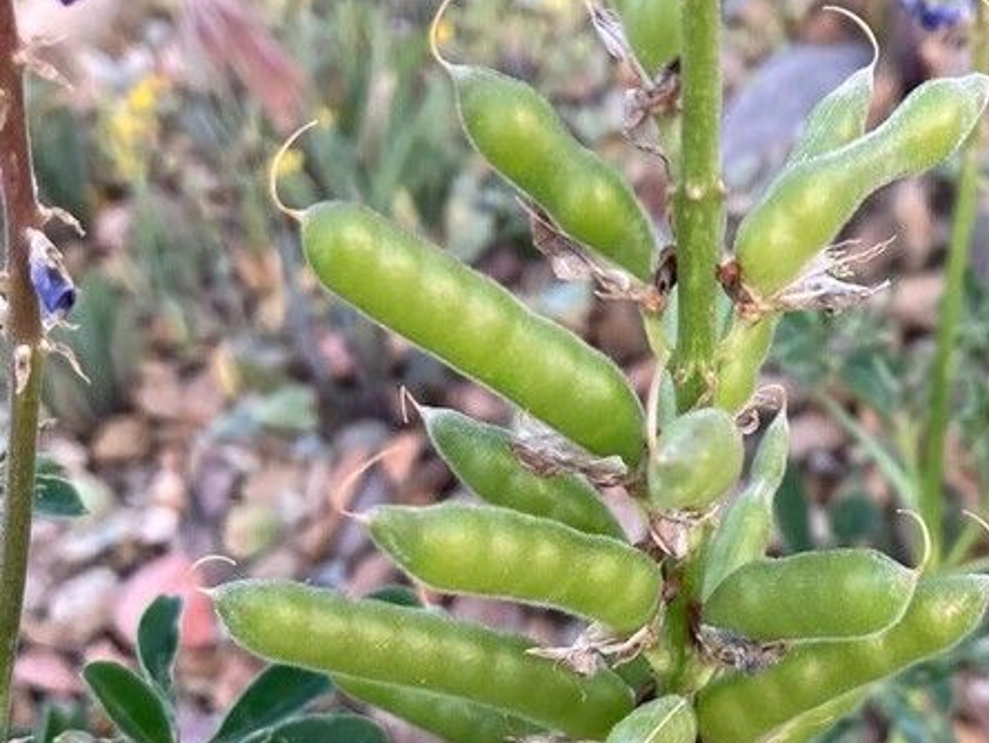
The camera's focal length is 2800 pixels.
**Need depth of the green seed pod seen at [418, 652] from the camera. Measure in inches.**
10.3 inches.

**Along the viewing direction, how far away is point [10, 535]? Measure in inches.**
10.7 inches.

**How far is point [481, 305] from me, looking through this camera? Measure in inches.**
10.0 inches.

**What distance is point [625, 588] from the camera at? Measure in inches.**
10.2 inches.

